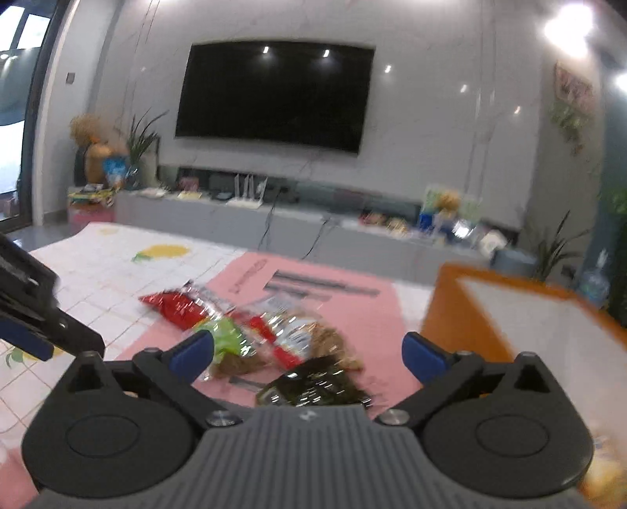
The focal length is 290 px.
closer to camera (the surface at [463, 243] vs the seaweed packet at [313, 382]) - The seaweed packet at [313, 382].
